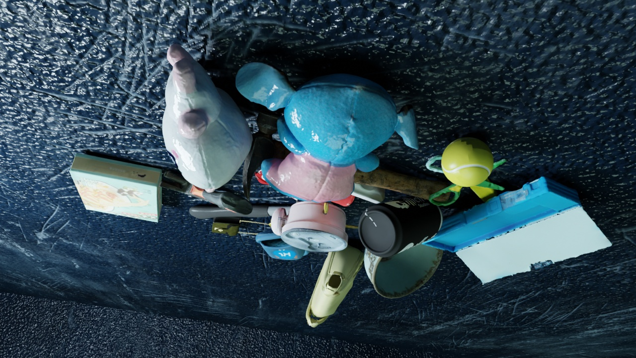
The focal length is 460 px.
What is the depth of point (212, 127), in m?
0.481
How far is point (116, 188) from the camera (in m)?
0.838
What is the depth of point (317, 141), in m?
0.491
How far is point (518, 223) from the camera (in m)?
0.727
